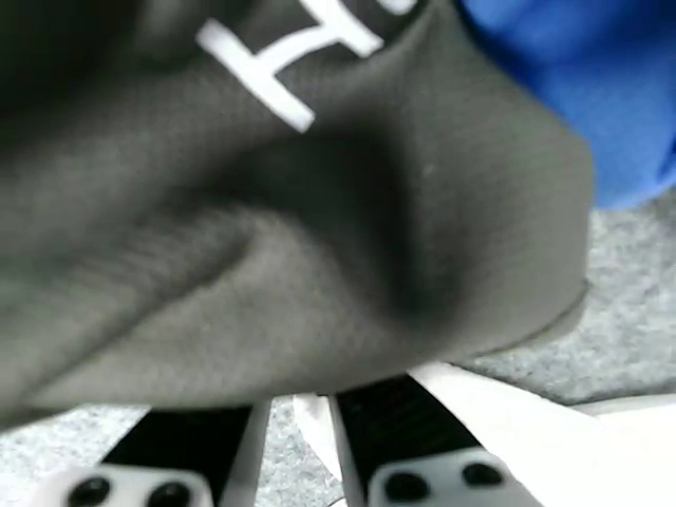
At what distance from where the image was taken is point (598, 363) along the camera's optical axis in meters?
0.12

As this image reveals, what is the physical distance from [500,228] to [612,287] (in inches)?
2.15

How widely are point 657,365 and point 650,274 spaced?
0.03m

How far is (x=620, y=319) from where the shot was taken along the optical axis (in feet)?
0.37

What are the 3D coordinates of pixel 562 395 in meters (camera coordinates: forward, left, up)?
(0.133, -0.065, -0.041)

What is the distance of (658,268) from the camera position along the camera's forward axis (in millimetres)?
104

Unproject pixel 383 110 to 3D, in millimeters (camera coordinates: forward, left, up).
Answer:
(74, -9, 21)

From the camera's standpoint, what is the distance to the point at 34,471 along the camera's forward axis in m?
0.15

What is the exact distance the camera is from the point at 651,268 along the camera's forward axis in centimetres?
10.4

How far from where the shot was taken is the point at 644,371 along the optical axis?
123mm

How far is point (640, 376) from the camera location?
12.5 centimetres

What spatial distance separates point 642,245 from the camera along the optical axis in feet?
0.33

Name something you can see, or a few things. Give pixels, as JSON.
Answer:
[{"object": "dark shirt", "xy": [265, 211]}]
